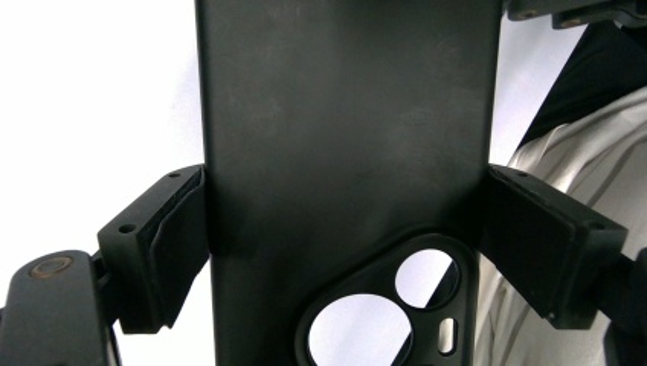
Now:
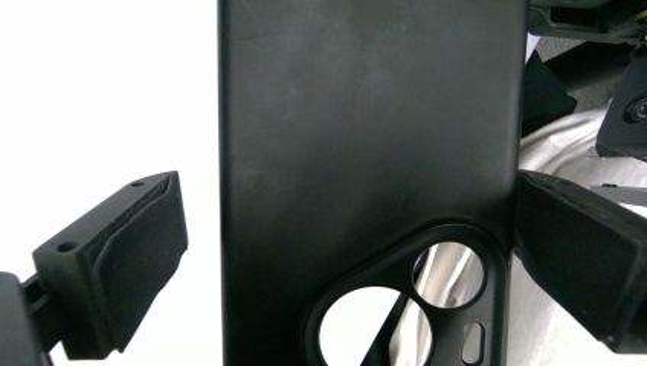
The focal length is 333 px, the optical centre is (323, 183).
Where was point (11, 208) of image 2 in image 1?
[90, 201]
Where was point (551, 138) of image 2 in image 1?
[623, 113]
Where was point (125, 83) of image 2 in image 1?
[173, 88]
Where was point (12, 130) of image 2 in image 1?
[88, 136]
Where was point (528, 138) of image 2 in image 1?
[593, 115]
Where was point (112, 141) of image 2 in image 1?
[164, 140]
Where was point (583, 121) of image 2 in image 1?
out of view
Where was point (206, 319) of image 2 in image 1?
hidden
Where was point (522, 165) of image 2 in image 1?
[585, 145]
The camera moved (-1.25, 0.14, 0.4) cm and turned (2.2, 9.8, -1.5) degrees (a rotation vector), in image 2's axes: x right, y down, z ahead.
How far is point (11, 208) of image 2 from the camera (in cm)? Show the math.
Match in image 1: (90, 201)
Lens distortion: small
Corrected for the turn = (90, 201) rotated by (-2.2, -9.8, 1.5) degrees = (-9, 210)
Parallax in x = -9 - 11 = -20 px
Pixels from centre = -9 - 323 = -332 px
Depth = (focal length * move right - pixels from centre * move ahead) / parallax = (333 * (-1.25) - (-332) * 0.4) / (-20) = (-416.25 - (-132.8)) / (-20) = -283.45 / (-20) = 14.2 cm
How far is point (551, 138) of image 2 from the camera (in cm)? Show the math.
Match in image 1: (623, 113)
Lens distortion: small
Corrected for the turn = (623, 113) rotated by (-2.2, -9.8, 1.5) degrees = (533, 140)
Parallax in x = 533 - 551 = -18 px
Pixels from centre = 533 - 323 = 210 px
Depth = (focal length * move right - pixels from centre * move ahead) / parallax = (333 * (-1.25) - 210 * 0.4) / (-18) = (-416.25 - 84) / (-18) = -500.25 / (-18) = 27.8 cm
